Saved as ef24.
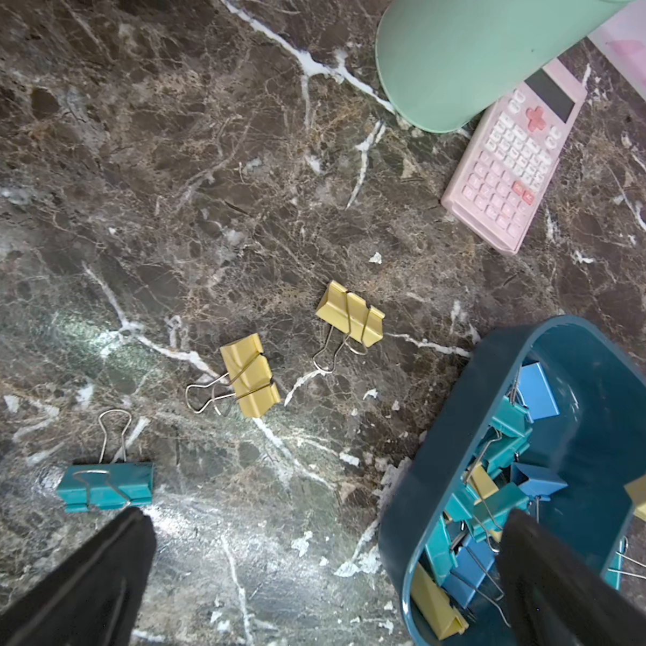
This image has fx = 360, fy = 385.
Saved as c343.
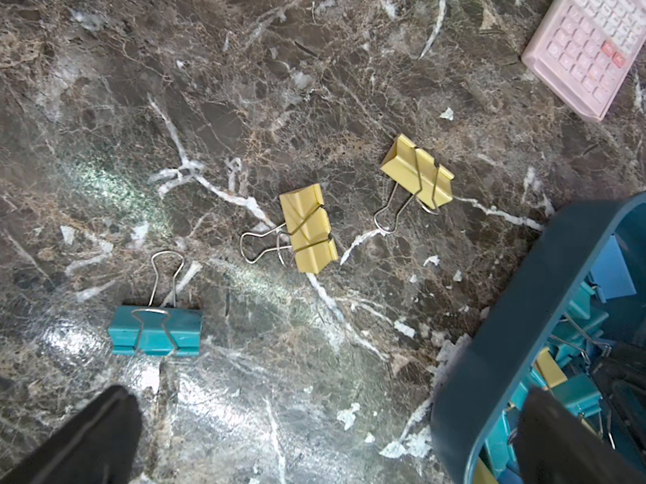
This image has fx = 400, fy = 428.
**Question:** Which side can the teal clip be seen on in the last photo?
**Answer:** left

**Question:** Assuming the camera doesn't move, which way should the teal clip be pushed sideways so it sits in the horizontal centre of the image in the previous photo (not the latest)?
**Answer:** left

